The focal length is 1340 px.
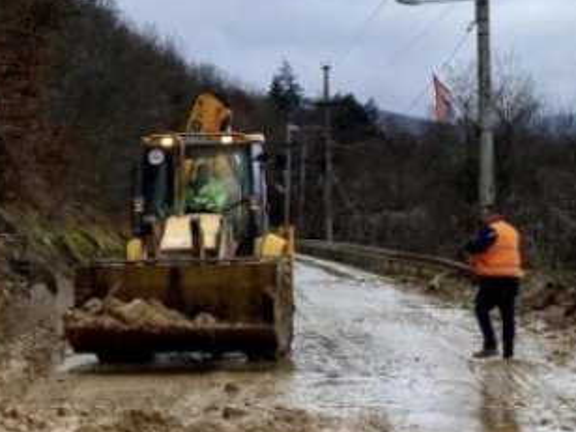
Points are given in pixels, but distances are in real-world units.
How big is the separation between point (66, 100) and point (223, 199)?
2373 cm

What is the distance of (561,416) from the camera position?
1147 centimetres

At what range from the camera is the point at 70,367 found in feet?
48.1

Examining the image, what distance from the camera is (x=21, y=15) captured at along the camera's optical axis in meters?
23.1

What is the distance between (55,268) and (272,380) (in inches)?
473

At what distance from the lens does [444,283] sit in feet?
100

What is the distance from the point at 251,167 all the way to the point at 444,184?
148 ft

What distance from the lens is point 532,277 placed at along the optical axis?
27.0m

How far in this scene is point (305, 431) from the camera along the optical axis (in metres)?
10.4

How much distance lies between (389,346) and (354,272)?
23466 mm

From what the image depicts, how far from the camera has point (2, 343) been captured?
15936 mm

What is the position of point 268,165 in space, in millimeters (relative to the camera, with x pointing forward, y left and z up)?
(18595, 281, 693)

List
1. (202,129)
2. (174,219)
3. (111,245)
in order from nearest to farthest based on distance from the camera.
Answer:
(174,219) → (202,129) → (111,245)

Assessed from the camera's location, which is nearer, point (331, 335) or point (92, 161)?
point (331, 335)

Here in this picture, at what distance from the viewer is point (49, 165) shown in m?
26.8

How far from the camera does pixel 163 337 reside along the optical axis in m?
14.2

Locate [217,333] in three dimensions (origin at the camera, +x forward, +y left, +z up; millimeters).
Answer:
(14442, 756, -1273)

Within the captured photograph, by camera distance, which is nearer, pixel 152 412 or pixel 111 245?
pixel 152 412

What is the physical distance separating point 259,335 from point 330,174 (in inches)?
2029

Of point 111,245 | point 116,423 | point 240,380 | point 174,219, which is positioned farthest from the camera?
point 111,245

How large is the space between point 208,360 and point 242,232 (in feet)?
8.91

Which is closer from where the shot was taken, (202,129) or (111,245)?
(202,129)

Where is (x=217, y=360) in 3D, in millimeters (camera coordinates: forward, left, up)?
(15180, 794, -1637)
